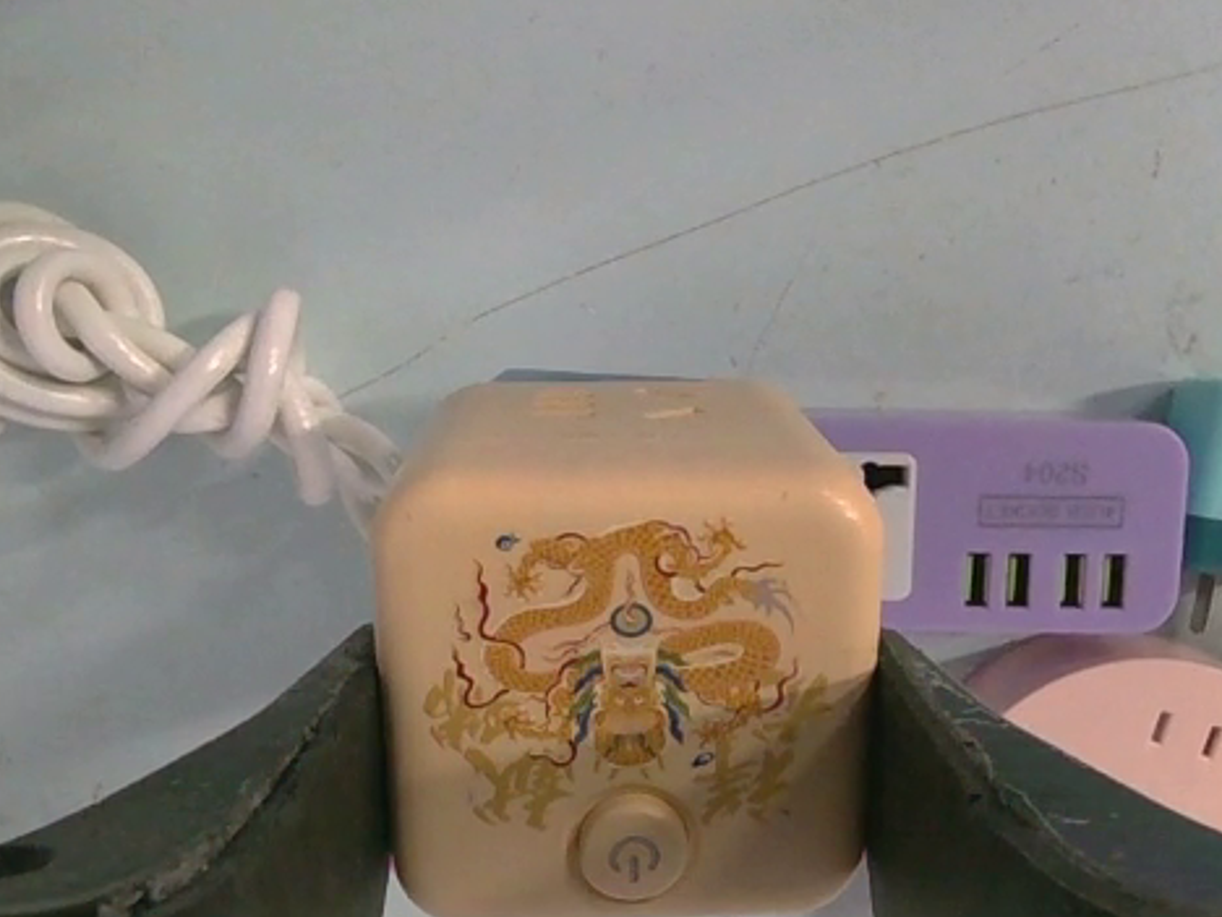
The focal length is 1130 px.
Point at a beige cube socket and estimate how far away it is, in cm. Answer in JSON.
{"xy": [627, 536], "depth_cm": 12.1}
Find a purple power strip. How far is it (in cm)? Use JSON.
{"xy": [1027, 502], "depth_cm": 25.6}
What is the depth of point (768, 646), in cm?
12.4
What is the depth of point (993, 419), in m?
0.26
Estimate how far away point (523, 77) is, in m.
0.27
